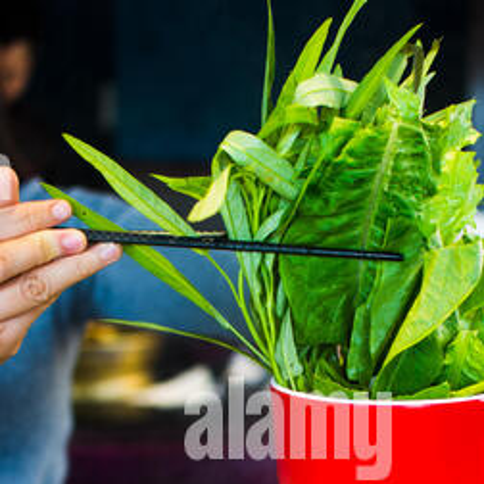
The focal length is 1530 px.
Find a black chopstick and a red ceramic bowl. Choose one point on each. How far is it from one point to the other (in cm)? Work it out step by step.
Black chopstick: pixel (241, 248), depth: about 77.5 cm
Red ceramic bowl: pixel (396, 477), depth: about 79.1 cm
Offset in the image plane: about 14.1 cm
Depth offset = 79.1 - 77.5 = 1.6 cm
Total distance = sqrt(offset in the image plane^2 + depth offset^2) = sqrt(14.1^2 + 1.6^2) = 14.2 cm
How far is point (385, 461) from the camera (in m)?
0.79
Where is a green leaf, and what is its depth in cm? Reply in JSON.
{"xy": [352, 221], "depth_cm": 79.3}
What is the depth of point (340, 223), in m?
0.80
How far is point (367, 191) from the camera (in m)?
0.78
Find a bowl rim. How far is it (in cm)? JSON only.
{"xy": [398, 402], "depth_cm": 77.2}
